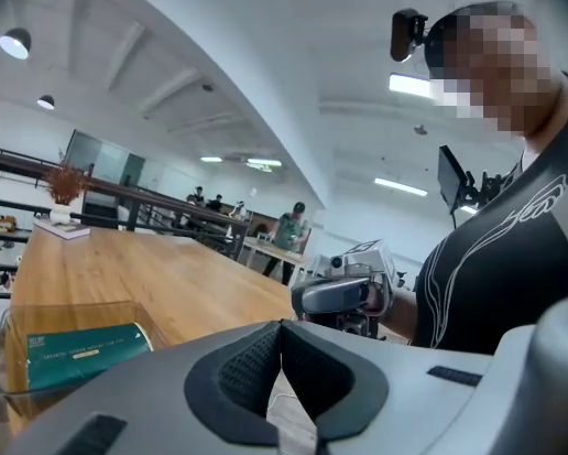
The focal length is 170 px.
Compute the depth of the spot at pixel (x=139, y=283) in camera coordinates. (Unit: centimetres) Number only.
39.6
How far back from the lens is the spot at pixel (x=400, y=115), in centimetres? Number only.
231.2
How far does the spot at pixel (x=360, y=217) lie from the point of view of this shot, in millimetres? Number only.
5069
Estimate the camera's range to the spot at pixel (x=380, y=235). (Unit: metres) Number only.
4.782
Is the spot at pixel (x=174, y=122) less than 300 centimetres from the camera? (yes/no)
no
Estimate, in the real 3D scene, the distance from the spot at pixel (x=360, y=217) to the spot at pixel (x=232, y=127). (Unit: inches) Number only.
186.9
